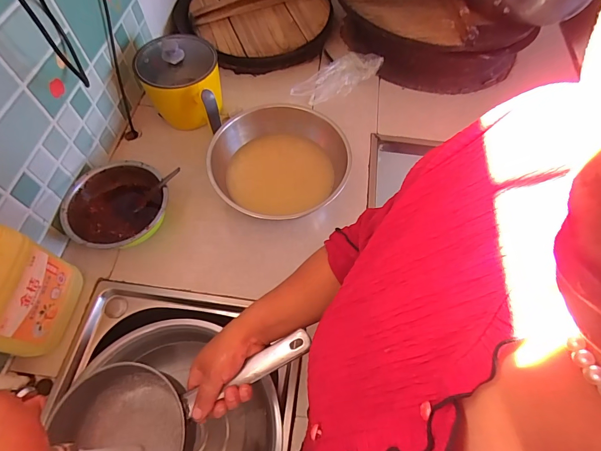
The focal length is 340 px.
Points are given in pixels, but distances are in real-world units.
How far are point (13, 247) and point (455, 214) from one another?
543mm

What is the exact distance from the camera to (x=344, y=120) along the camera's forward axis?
0.777 m

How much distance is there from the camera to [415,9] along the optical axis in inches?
29.71

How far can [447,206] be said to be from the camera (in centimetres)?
24.5

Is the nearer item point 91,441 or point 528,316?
point 528,316

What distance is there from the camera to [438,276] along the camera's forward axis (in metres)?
0.233

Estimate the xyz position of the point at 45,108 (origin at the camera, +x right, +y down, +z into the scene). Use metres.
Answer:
(-0.424, -0.194, 0.564)

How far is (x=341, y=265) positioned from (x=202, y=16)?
32.23 inches

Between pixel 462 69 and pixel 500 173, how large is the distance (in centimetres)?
69.2

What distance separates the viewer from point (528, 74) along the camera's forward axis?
0.820 m

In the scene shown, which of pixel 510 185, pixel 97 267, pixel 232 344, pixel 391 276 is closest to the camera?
pixel 510 185

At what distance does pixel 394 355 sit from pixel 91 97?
71.8 centimetres

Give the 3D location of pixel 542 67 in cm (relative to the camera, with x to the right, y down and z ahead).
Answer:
(58.0, -37.7, 81.6)

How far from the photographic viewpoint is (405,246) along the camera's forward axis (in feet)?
0.876

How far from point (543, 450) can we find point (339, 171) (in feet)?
1.788

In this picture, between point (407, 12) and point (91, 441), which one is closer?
point (91, 441)

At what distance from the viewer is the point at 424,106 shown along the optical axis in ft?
2.640

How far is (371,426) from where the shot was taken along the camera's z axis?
0.787 feet

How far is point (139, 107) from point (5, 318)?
20.72 inches

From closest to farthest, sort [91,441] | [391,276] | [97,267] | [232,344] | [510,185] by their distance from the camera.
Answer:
1. [510,185]
2. [391,276]
3. [232,344]
4. [91,441]
5. [97,267]

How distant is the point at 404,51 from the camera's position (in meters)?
0.733

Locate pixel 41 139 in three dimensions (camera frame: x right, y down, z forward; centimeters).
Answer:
(-43.2, -14.4, 56.8)

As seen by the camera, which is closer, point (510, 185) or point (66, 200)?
point (510, 185)
